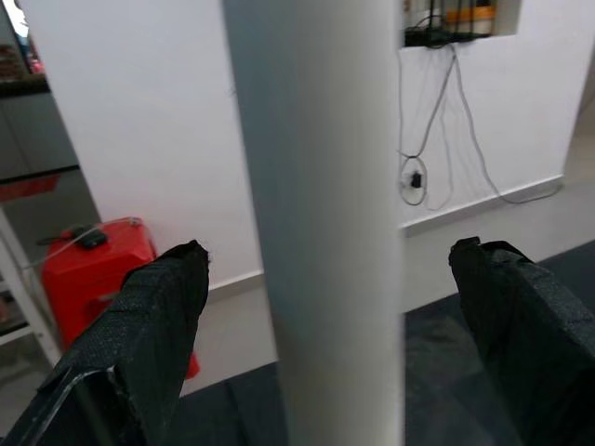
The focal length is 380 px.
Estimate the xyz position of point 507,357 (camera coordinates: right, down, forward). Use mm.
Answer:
(41, 27, 75)

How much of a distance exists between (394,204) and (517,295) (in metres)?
0.033

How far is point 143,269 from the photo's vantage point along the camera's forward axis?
84 millimetres

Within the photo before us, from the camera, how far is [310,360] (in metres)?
0.100

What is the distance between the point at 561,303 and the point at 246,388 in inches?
8.99

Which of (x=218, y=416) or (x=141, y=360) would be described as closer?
(x=141, y=360)

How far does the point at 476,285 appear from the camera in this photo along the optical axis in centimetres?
8.7

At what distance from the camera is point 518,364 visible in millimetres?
72

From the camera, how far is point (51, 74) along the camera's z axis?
36.64 inches

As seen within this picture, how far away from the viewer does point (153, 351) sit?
68mm

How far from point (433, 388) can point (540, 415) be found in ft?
0.667

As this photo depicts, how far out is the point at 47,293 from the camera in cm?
89.1

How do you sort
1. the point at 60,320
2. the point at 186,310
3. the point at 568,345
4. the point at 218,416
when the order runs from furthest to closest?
the point at 60,320 > the point at 218,416 > the point at 186,310 > the point at 568,345

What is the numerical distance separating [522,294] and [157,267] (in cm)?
7.6

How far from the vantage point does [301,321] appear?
96mm

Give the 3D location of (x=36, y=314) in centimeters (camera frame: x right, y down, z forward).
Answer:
(-80.9, 29.0, 114.1)

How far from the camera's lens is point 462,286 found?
94 mm

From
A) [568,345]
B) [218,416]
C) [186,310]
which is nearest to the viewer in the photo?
[568,345]

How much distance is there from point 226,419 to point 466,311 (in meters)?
0.198

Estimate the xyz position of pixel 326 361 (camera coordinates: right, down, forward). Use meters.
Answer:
(0.007, 0.037, 0.099)

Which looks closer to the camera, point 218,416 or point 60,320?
point 218,416

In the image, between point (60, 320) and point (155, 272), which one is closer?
point (155, 272)

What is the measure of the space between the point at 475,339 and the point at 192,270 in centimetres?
6.9
